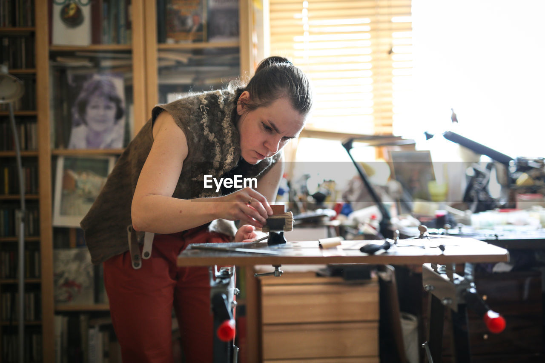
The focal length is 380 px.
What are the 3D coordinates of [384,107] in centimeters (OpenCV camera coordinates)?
(63, -41, 214)

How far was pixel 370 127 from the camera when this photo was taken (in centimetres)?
216

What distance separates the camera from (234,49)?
5.75 feet

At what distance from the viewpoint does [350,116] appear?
7.07ft

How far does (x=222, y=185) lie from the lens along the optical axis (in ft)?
3.51

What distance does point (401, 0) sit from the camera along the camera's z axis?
216 cm

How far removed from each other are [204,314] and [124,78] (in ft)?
3.83

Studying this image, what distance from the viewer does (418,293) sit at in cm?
137

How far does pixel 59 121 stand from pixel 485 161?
6.36 ft

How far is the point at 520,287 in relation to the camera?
49.3 inches

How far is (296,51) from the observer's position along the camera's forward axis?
2168 millimetres

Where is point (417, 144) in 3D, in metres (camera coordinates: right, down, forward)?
(0.71, -0.18, 1.87)

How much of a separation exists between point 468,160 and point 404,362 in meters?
0.98

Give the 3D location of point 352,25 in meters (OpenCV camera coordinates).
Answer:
(0.45, -0.88, 2.15)

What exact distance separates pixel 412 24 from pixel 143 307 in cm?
201

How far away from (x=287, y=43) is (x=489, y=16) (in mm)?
1041

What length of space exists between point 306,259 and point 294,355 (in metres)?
0.90

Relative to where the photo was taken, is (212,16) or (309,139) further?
(309,139)

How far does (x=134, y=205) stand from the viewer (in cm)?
82

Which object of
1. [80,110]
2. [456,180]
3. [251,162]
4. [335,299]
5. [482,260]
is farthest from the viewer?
[456,180]

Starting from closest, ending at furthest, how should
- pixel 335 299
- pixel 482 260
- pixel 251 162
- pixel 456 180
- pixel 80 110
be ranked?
pixel 482 260, pixel 251 162, pixel 335 299, pixel 80 110, pixel 456 180

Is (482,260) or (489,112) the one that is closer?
(482,260)

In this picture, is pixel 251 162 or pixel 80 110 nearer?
pixel 251 162
